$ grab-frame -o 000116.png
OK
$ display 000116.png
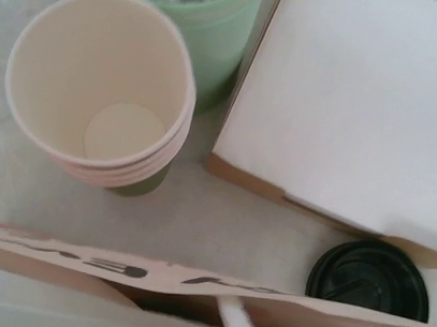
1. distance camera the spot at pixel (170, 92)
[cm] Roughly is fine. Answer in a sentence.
The distance between the lens and the spot at pixel (170, 92) is 24 cm.
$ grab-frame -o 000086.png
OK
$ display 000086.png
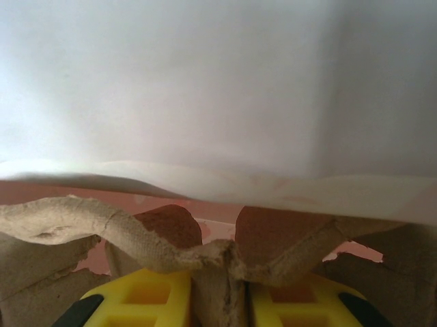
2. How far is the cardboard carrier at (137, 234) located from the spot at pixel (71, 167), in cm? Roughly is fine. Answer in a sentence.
The actual distance between the cardboard carrier at (137, 234) and the spot at pixel (71, 167) is close to 2 cm.
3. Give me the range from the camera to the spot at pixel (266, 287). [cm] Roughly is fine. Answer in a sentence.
The camera's distance to the spot at pixel (266, 287) comes out to 7 cm.
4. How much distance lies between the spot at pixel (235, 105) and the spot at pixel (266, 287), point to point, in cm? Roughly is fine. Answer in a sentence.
The distance of the spot at pixel (235, 105) from the spot at pixel (266, 287) is about 4 cm.
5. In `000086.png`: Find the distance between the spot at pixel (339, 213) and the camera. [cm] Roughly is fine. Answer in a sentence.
The camera sees the spot at pixel (339, 213) at a depth of 6 cm.
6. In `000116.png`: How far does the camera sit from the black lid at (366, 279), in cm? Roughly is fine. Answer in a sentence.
From where the picture was taken, the black lid at (366, 279) is about 32 cm away.
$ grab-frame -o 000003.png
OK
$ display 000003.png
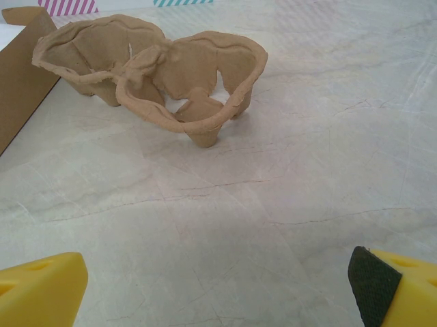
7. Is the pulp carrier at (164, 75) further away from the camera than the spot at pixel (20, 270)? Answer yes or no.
Yes
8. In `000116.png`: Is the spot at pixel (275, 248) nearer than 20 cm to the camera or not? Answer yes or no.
No
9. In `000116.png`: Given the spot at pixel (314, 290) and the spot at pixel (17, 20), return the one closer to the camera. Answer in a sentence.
For the spot at pixel (314, 290) versus the spot at pixel (17, 20), closer to the camera is the spot at pixel (314, 290).
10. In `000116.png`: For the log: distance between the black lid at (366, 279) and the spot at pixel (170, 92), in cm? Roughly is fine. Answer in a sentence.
distance from the black lid at (366, 279) to the spot at pixel (170, 92) is roughly 21 cm
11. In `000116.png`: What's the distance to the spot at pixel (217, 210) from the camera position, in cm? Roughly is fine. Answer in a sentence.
In camera coordinates, the spot at pixel (217, 210) has a depth of 35 cm.
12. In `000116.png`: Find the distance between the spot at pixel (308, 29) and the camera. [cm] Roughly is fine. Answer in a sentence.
The distance between the lens and the spot at pixel (308, 29) is 35 cm.
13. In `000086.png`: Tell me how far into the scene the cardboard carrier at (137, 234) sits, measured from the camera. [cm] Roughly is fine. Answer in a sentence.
The cardboard carrier at (137, 234) lies at roughly 6 cm from the camera.
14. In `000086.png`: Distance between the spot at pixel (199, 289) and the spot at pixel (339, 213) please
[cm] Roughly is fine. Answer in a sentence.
The direct distance between the spot at pixel (199, 289) and the spot at pixel (339, 213) works out to 4 cm.
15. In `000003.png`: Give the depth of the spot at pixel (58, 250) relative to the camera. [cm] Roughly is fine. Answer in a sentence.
Looking through the camera, the spot at pixel (58, 250) is about 17 cm away.
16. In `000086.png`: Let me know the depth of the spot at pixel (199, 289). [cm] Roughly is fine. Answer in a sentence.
Looking through the camera, the spot at pixel (199, 289) is about 6 cm away.
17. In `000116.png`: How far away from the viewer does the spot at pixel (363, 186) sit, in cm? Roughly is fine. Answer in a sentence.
The photo places the spot at pixel (363, 186) at a depth of 32 cm.
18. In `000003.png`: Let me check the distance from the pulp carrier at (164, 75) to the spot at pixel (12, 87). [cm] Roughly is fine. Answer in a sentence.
The spot at pixel (12, 87) lies at a distance from the pulp carrier at (164, 75) of about 14 cm.
